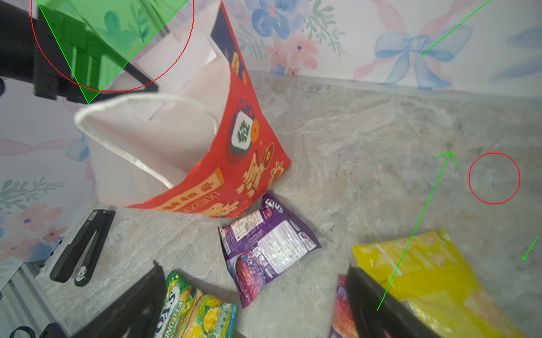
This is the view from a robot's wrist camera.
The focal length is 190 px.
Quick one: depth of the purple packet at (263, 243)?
31.4 cm
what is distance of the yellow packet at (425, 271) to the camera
24.2 cm
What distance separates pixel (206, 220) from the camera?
40.9 cm
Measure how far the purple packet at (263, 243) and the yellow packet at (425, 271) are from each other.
21.7 cm
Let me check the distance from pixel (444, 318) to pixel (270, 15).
58.0 cm
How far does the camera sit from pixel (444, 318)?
20.7 cm
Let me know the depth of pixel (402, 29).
36.5 cm
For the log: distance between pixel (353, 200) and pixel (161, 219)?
41.0 cm
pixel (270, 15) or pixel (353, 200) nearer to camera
pixel (353, 200)
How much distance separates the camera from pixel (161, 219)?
44.1 cm
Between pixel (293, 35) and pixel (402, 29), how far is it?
22.3 cm
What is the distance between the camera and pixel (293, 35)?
46.6 cm
